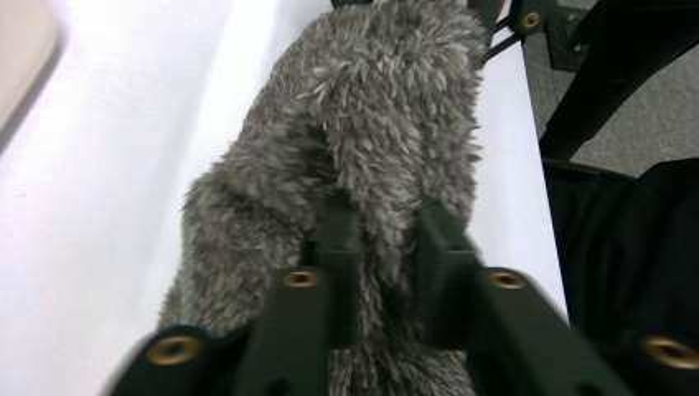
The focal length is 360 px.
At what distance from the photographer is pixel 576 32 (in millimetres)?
1114

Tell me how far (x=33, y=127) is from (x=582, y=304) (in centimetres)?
35.9

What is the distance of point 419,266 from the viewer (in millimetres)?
87

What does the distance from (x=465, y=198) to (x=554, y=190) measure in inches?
11.34

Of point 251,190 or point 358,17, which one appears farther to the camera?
point 358,17

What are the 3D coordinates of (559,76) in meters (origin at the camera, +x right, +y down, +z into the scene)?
(0.657, -0.374, 1.098)

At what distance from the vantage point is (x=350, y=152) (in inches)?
3.75

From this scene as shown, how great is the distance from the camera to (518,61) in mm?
236

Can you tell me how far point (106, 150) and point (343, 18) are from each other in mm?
141

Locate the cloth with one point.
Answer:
(371, 124)

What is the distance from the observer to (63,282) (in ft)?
0.523

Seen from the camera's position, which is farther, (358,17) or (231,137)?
(231,137)

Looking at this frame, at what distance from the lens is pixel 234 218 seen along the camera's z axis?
4.34 inches

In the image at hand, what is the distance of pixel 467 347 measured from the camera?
0.243 feet

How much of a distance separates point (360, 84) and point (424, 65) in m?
0.018

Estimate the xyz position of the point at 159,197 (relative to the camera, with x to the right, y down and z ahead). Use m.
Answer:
(-0.095, 0.000, 0.179)

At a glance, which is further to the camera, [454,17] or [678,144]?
[678,144]

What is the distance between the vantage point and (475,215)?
0.191 metres
